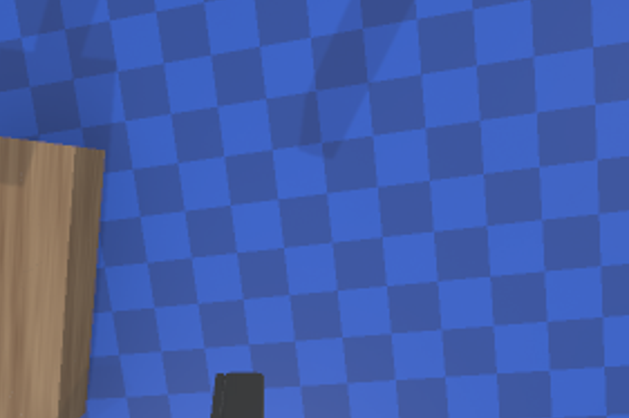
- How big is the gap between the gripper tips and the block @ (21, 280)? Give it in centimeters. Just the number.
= 5.0
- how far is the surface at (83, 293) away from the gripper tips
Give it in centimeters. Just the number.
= 5.1
